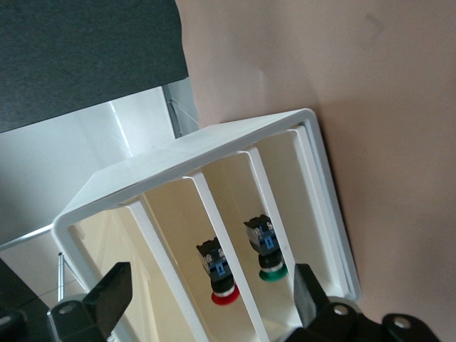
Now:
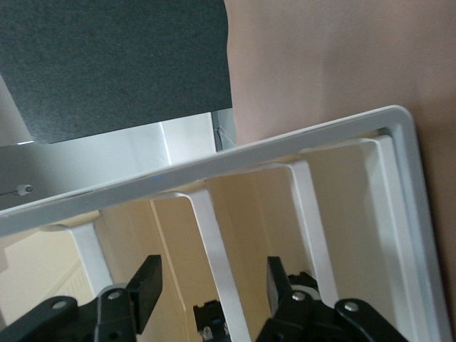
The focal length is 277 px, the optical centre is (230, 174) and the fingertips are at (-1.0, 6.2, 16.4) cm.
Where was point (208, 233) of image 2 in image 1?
[205, 198]
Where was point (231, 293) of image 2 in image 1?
[223, 234]
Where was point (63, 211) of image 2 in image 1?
[124, 195]
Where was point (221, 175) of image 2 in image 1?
[210, 163]
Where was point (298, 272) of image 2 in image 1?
[259, 215]
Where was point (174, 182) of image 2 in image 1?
[184, 171]
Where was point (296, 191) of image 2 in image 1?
[252, 166]
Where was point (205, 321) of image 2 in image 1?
[207, 251]
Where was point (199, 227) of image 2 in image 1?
[200, 195]
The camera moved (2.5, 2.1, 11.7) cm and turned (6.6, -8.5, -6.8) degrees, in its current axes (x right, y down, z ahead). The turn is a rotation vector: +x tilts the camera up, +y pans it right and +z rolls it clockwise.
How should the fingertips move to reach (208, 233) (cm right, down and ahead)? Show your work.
In image 1: (205, 198)
Lens distortion: small
Without the rotation = (205, 198) rotated by (-6.6, 8.5, 6.8) degrees = (241, 230)
Shift in x = 241 - 208 = 33 px
Pixels from centre = 241 - 230 = 11 px
Depth = (focal length * move right - pixels from centre * move ahead) / shift = (277 * 2.5 - 11 * 11.7) / 33 = (692.5 - 128.7) / 33 = 563.8 / 33 = 17.1 cm
Right of the camera = (x - centre x) * depth / focal length = (208 - 230) * 17.1 / 277 = -1.4 cm
Down from the camera = (y - centre y) * depth / focal length = (233 - 174) * 17.1 / 277 = 3.6 cm
Offset = (right, down, depth) - fingertips = (-1.4, 3.6, 17.1) - (-1.0, 6.2, 16.4) = (-0.4, -2.6, 0.7) cm
Would closing now pinch that exact spot? no
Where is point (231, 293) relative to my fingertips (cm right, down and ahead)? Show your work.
In image 1: (223, 234)
Lens distortion: small
Without the rotation = (223, 234) rotated by (-6.6, 8.5, 6.8) degrees = (255, 270)
Shift in x = 255 - 231 = 24 px
Pixels from centre = 255 - 230 = 25 px
Depth = (focal length * move right - pixels from centre * move ahead) / shift = (277 * 2.5 - 25 * 11.7) / 24 = (692.5 - 292.5) / 24 = 400 / 24 = 16.7 cm
Right of the camera = (x - centre x) * depth / focal length = (231 - 230) * 16.7 / 277 = 0.1 cm
Down from the camera = (y - centre y) * depth / focal length = (293 - 174) * 16.7 / 277 = 7.2 cm
Offset = (right, down, depth) - fingertips = (0.1, 7.2, 16.7) - (-1.0, 6.2, 16.4) = (1.1, 1.0, 0.3) cm
Would closing now pinch that exact spot? maybe
